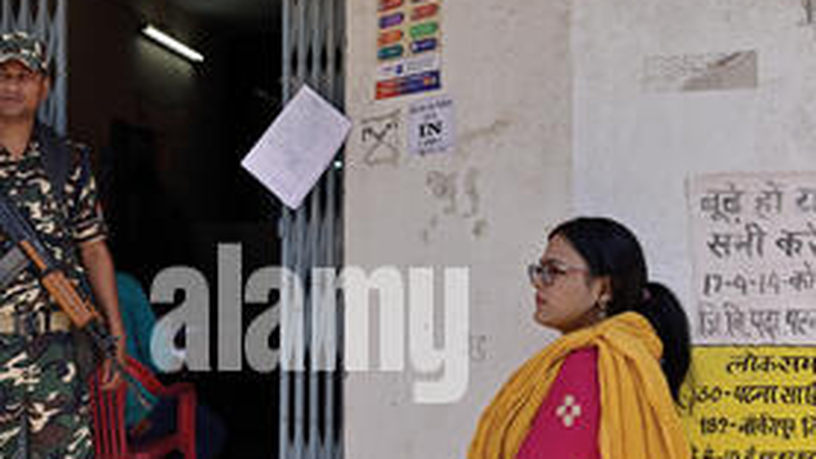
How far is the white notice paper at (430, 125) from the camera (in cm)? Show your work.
Endpoints: (430, 97), (430, 154)
Physical span ≈ 17.7 cm
Span in the image = 154 - 97 = 57 px
Focal length ≈ 1010 px
Depth = focal length * physical span / span in the image = 1010 * 17.7 / 57 = 313.6 cm
